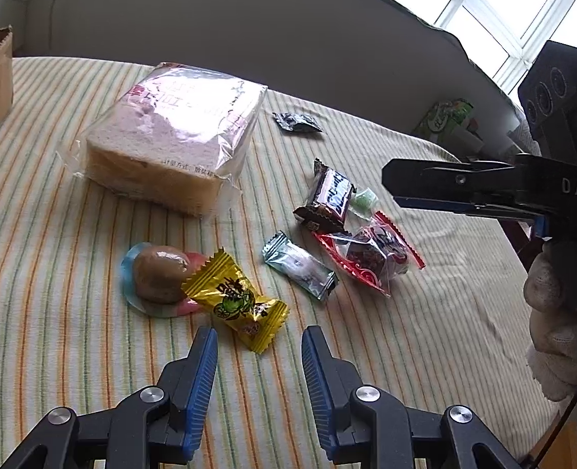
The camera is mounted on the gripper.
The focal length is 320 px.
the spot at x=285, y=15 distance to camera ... 57.3 centimetres
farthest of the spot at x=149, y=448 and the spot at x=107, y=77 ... the spot at x=107, y=77
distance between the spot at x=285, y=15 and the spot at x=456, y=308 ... 65.4 centimetres
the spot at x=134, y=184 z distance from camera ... 14.9 centimetres
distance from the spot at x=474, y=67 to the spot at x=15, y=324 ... 111.2 centimetres
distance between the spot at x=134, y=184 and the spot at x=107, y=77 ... 15.9 centimetres
